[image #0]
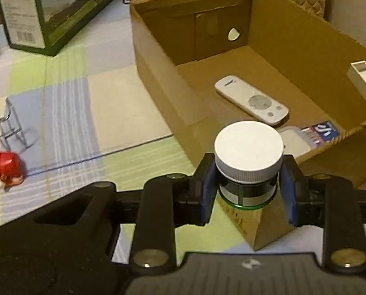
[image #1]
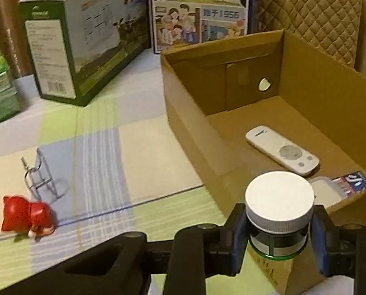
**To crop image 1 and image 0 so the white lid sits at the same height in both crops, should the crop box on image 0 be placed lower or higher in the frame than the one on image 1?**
Higher

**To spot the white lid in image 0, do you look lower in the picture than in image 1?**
No

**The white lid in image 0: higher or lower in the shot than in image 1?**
Higher

